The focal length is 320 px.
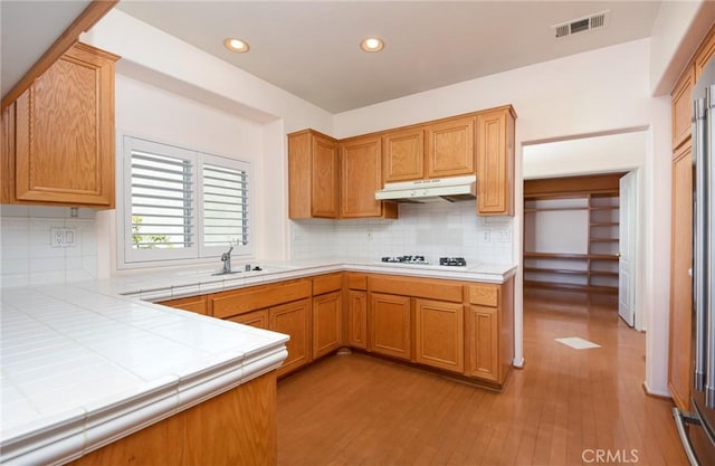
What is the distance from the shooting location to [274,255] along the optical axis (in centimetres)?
342

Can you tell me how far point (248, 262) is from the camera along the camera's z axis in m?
3.28

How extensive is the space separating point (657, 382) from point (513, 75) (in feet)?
9.01

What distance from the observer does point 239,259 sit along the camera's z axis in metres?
3.22

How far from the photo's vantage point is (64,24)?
79 cm

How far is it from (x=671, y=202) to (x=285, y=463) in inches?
121

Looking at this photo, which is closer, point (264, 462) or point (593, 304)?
point (264, 462)

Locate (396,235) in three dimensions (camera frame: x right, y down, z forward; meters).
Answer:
(0.44, 0.03, 3.64)

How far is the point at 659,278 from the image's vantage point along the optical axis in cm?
235

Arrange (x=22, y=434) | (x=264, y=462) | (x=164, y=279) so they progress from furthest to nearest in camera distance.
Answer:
(x=164, y=279)
(x=264, y=462)
(x=22, y=434)

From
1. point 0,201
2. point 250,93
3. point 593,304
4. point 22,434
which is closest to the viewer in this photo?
point 22,434

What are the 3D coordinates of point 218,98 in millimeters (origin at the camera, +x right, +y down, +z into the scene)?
(-1232, -1187, 2832)

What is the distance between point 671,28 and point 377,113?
98.2 inches

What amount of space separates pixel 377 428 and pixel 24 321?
1.82 metres

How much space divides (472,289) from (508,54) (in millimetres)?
2010

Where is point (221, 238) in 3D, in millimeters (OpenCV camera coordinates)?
(-1302, 54, 3066)

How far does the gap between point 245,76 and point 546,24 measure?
8.25 ft

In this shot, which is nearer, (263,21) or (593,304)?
(263,21)

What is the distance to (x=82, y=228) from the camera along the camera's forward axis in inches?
80.4

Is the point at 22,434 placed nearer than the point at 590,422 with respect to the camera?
Yes

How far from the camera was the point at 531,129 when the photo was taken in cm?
288

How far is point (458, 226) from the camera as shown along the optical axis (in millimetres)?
3248

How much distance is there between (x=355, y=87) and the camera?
334 cm
